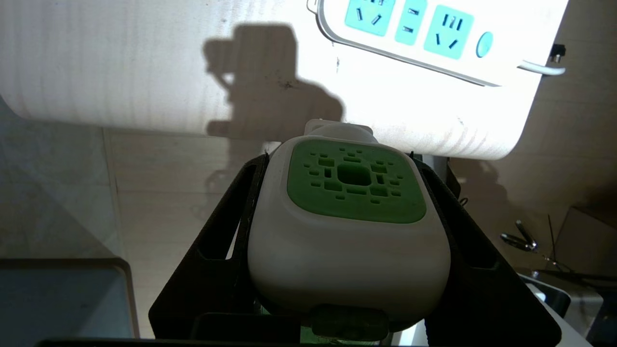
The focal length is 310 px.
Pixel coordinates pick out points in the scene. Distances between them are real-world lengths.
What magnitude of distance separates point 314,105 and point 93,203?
1138 millimetres

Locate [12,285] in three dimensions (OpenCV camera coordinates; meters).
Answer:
(-1.040, 0.371, 1.076)

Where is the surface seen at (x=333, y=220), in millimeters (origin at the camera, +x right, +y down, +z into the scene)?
(5, 10, 73)

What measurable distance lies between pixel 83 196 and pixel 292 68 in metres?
1.141

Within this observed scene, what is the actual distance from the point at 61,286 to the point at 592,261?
1986mm

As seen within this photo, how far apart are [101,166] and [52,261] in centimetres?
50.2

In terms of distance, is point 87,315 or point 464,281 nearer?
point 464,281

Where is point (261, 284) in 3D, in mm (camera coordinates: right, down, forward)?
(-11, 25, 73)

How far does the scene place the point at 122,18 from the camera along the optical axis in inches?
9.20

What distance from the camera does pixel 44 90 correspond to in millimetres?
245

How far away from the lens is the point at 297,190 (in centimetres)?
7.9

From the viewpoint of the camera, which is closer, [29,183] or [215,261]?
[215,261]

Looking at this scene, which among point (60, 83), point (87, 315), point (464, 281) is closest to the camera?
point (464, 281)

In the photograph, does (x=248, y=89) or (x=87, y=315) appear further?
(x=87, y=315)

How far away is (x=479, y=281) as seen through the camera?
0.071m

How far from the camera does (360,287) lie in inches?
2.75

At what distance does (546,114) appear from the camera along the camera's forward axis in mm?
1099

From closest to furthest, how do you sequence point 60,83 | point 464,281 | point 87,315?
point 464,281, point 60,83, point 87,315

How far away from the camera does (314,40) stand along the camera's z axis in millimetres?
257

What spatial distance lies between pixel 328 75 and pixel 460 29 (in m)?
0.108

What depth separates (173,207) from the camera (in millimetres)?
1134

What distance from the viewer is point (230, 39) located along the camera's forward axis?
0.251 metres
